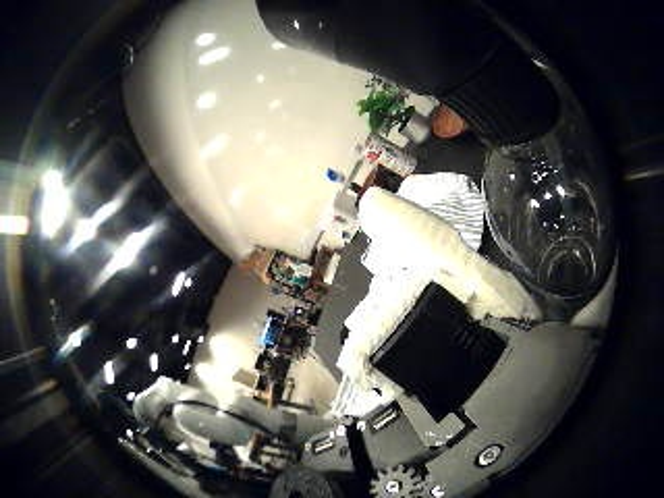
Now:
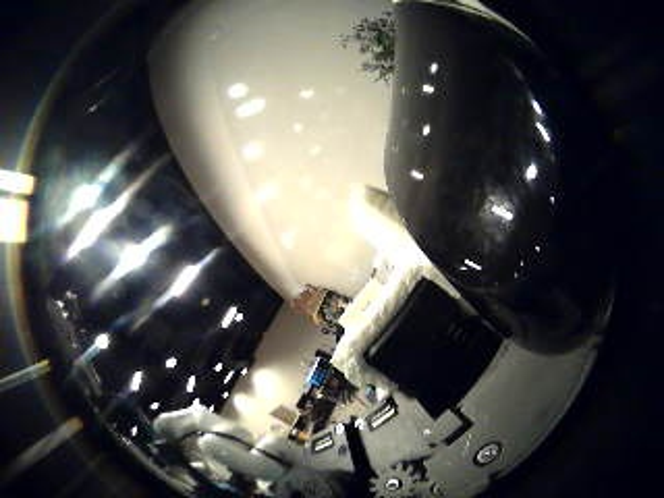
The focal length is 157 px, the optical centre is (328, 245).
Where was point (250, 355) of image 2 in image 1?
[203, 322]
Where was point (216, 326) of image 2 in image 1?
[167, 295]
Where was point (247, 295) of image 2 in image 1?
[197, 261]
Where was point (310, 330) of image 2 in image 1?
[260, 291]
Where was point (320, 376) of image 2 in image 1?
[273, 336]
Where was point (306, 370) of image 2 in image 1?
[259, 331]
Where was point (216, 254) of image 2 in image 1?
[161, 215]
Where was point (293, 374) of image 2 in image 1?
[247, 336]
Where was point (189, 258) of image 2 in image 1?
[136, 225]
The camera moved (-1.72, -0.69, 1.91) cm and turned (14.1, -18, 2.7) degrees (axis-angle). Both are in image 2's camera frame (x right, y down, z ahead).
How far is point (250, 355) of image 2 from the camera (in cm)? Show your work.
Match in image 1: (203, 322)
Lens distortion: too large to triangulate
Estimated depth: about 487.6 cm
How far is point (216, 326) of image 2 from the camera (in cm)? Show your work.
Match in image 1: (167, 295)
Lens distortion: too large to triangulate
Estimated depth: about 346.8 cm
